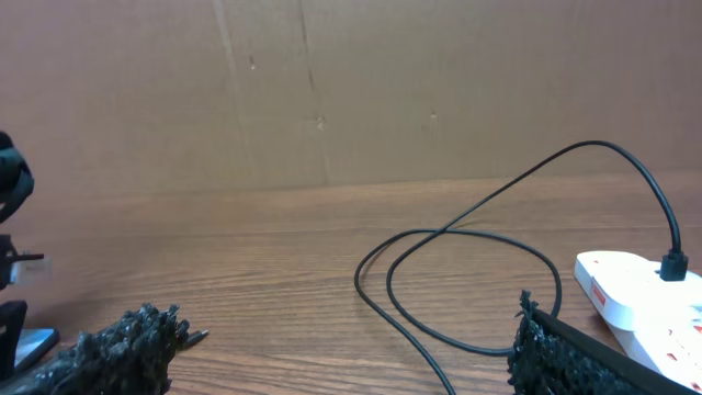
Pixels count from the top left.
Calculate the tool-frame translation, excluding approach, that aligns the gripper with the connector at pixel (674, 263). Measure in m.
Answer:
0.238 metres to the right and 0.082 metres down
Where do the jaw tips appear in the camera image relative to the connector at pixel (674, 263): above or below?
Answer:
below
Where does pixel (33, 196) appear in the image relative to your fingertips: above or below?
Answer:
above
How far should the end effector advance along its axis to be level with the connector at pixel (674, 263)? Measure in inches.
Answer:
about 5.7 inches
